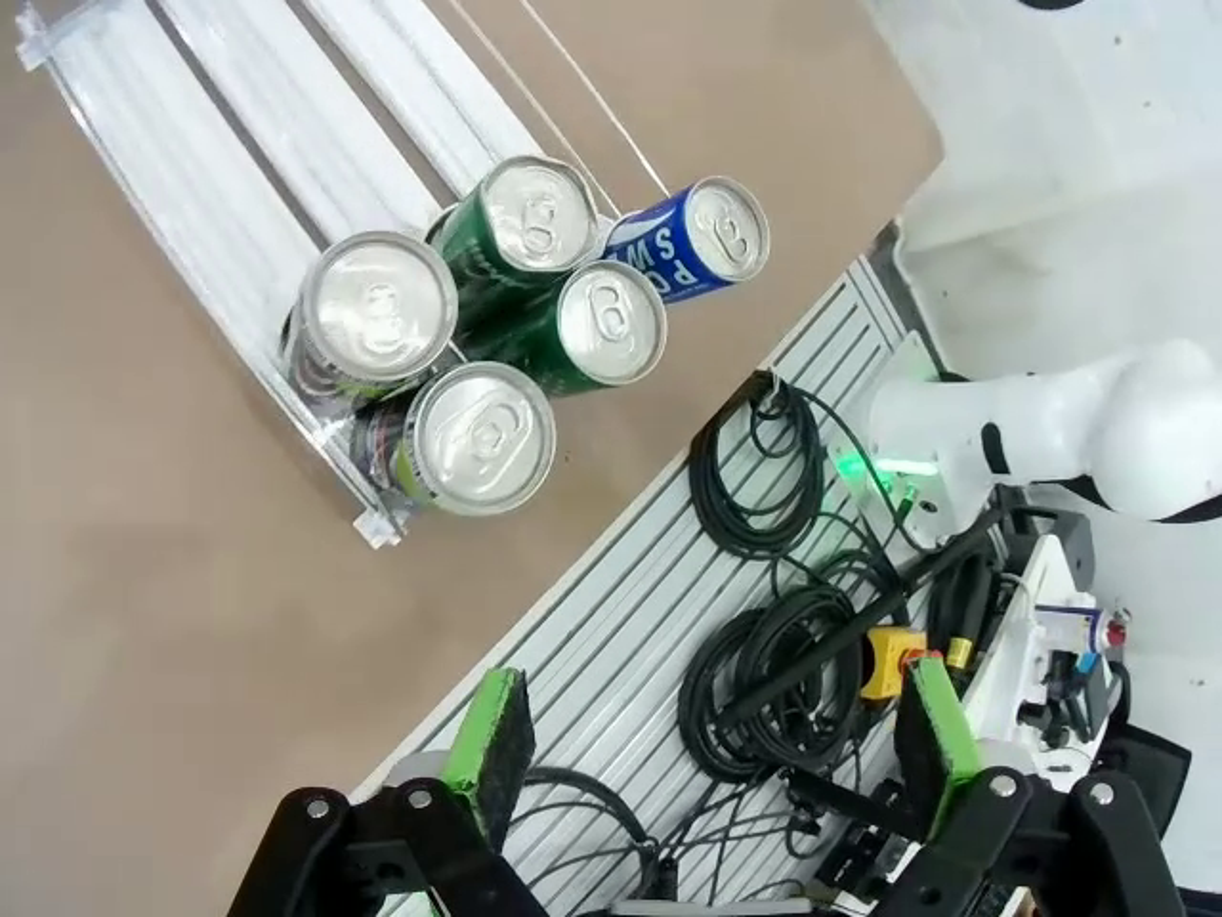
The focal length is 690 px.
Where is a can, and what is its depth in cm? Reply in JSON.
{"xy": [697, 243], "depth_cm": 29.8}
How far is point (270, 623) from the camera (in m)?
0.333
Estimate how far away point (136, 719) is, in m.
0.291
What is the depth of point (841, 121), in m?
0.566
